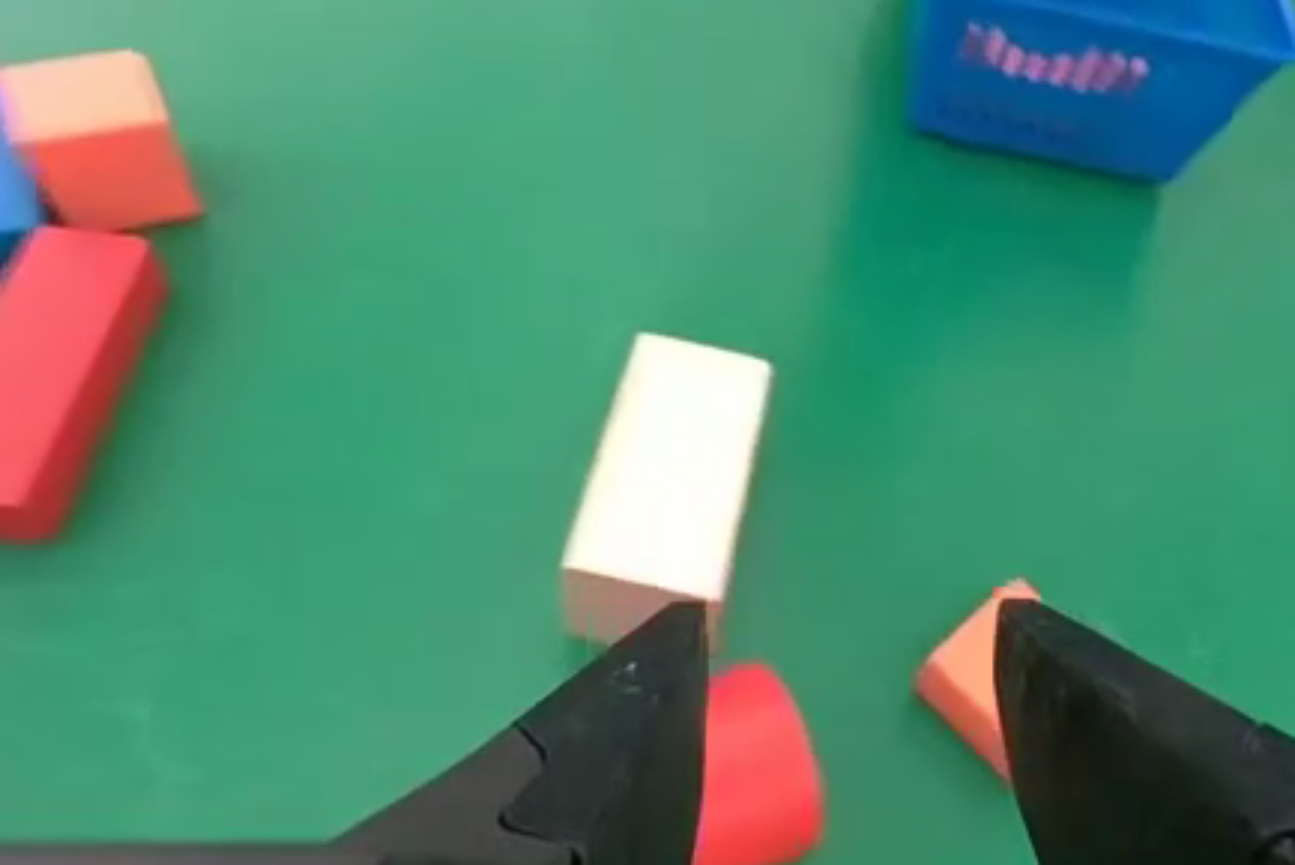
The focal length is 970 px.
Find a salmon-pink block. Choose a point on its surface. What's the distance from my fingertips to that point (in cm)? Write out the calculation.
Where the fingertips would meet: at (851, 656), depth ≈ 11.0 cm
Salmon-pink block: at (85, 115), depth ≈ 22.5 cm
Forward = object depth - fingertip depth = 22.5 - 11.0 = 11.5 cm
Right of the fingertips ≈ -16.9 cm
Down from the fingertips ≈ -10.6 cm
Distance = √(forward² + right² + down²) = √(11.5² + (-16.9)² + (-10.6)²) = 23.0 cm
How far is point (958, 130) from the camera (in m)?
0.312
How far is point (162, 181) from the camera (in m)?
0.238
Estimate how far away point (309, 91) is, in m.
0.291
